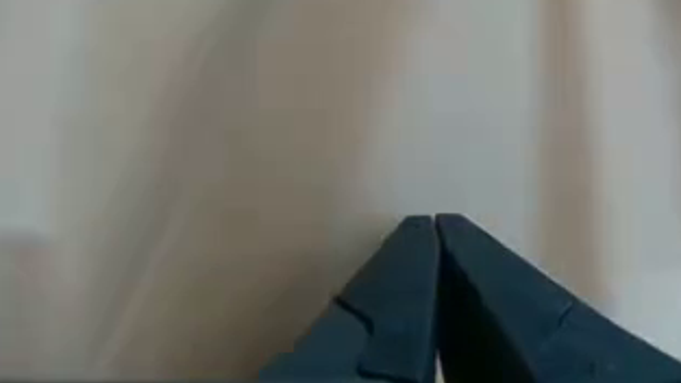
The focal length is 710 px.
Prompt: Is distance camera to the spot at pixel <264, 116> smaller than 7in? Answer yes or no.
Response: Yes.

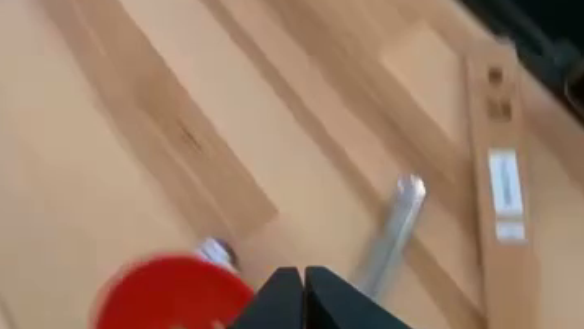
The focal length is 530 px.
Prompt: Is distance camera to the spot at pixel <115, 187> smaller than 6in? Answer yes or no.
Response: No.

